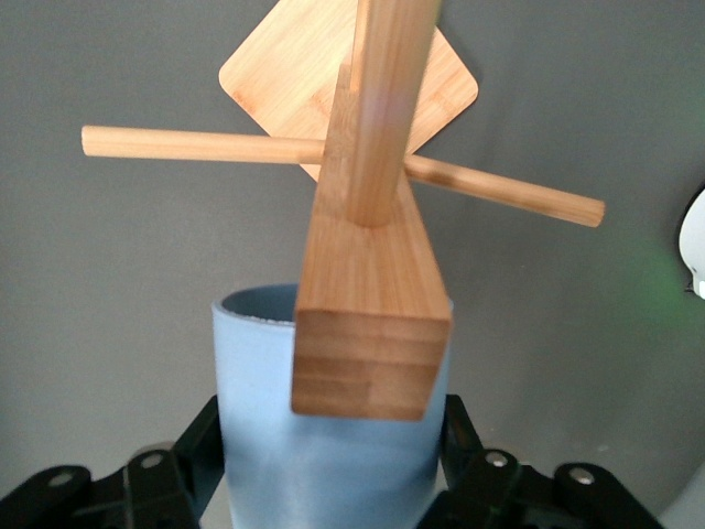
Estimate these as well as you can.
distance between the cup located at (270, 442) and point (581, 256) = 0.432 metres
point (274, 446) distance from point (630, 217) = 0.446 metres
depth separation the cup located at (270, 442) to point (630, 217) = 0.314 metres
lens-to-point (509, 213) distance = 0.426 metres
more distant of point (274, 446) / point (77, 241) = point (77, 241)
